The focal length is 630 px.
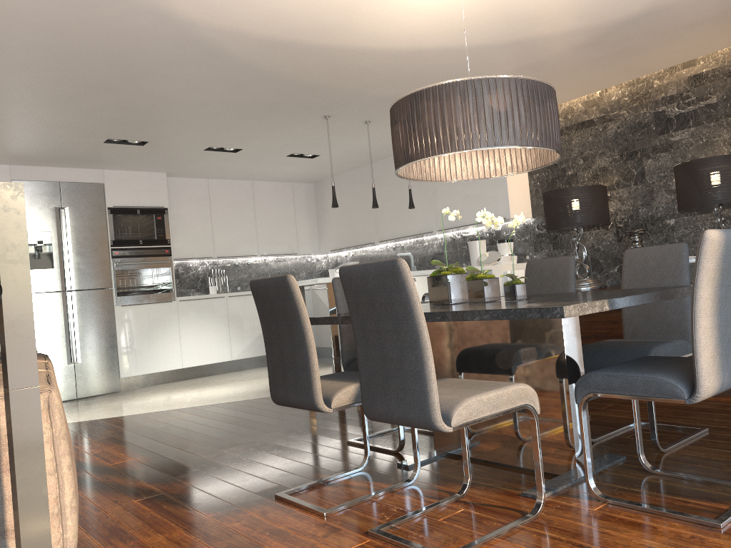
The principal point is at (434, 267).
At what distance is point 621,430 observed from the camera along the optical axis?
10.9 ft

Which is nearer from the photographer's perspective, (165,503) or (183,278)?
(165,503)

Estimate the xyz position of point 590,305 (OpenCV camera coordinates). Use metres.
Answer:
(0.53, 0.13, 2.14)

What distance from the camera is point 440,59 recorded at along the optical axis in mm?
4594

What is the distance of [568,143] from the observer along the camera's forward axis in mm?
6290

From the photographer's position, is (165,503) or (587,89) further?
(587,89)

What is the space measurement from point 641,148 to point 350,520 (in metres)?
4.47

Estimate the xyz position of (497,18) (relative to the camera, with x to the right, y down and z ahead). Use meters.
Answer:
(0.40, -1.57, 3.97)

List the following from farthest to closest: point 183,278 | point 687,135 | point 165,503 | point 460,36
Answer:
point 183,278, point 687,135, point 460,36, point 165,503

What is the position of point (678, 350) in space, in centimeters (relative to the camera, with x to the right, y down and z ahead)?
(117, 40, 302)

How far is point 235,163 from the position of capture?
7361 millimetres

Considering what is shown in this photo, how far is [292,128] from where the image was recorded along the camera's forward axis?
6.10 metres

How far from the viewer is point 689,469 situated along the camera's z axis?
103 inches

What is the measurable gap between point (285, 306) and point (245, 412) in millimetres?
2741

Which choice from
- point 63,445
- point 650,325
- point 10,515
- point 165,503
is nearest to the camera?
point 10,515

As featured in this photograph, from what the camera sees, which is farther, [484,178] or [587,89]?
[587,89]

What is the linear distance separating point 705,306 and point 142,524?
2349 mm

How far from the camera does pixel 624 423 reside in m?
3.49

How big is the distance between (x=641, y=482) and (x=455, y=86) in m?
1.79

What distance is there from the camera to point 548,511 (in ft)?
7.55

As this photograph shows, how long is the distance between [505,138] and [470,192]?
423 centimetres

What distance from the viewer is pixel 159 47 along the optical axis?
3914 mm

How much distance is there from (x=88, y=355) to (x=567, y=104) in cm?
572
